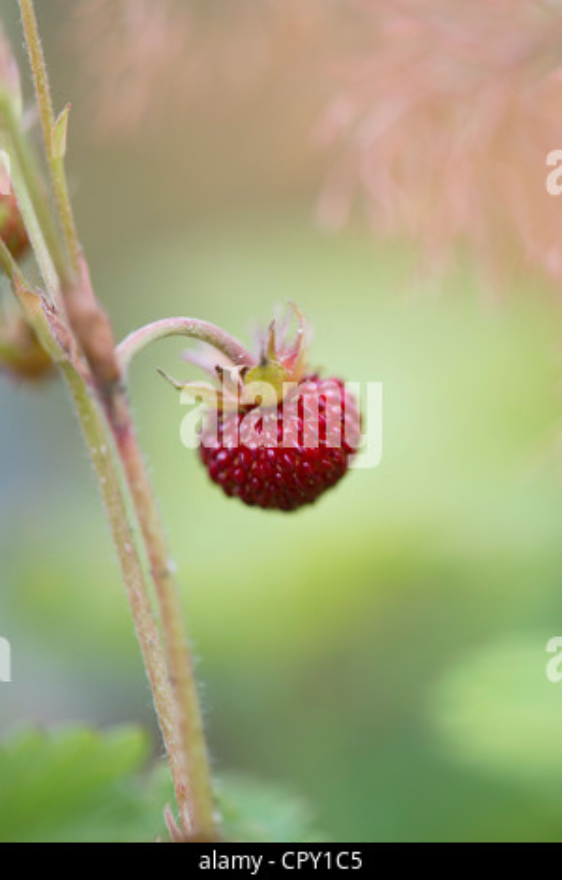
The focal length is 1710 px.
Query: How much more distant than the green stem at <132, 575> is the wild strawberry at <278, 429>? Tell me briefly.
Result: Something like 1.3in.
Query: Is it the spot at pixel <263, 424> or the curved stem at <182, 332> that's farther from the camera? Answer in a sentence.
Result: That would be the spot at pixel <263, 424>.
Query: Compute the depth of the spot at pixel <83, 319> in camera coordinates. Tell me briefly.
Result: 4.3in or so.
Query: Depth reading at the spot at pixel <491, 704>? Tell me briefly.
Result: About 7.2in.
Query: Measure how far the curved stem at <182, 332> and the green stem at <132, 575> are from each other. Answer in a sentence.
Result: It's about 0.8in.
